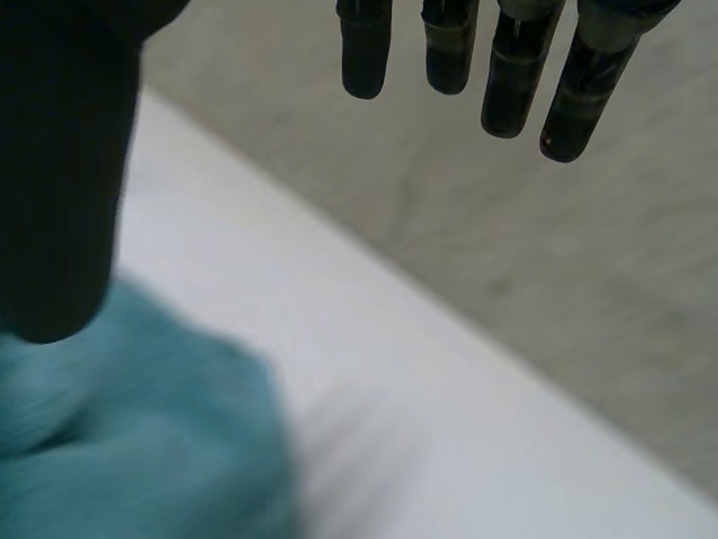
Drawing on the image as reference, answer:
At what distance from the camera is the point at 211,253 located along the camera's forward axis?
58.3 cm

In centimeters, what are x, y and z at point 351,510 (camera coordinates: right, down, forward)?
(-0.6, 18.9, 40.0)

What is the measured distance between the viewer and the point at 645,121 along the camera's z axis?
1.953 feet

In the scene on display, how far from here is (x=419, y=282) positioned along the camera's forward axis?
0.761 metres

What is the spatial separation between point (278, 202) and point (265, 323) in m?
0.299

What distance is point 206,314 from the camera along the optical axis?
1.653ft

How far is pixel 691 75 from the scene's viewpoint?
0.568 metres

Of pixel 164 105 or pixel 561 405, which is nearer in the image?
pixel 561 405

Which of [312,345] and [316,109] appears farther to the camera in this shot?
[316,109]

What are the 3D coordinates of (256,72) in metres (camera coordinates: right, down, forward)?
(-0.164, -0.312, 0.818)

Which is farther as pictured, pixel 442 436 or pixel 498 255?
pixel 498 255

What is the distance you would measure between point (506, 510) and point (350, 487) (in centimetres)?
14.9

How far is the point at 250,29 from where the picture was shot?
0.807 meters

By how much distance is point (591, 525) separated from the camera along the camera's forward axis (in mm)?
491

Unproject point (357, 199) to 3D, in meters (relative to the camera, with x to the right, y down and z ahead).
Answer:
(-0.003, -0.105, 0.783)

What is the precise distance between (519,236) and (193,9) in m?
0.643

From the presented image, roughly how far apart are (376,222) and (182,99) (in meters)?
0.422

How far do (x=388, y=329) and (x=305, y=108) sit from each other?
375 millimetres

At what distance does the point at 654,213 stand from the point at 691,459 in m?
0.310

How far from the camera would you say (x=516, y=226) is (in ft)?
2.244

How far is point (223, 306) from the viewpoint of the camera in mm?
524
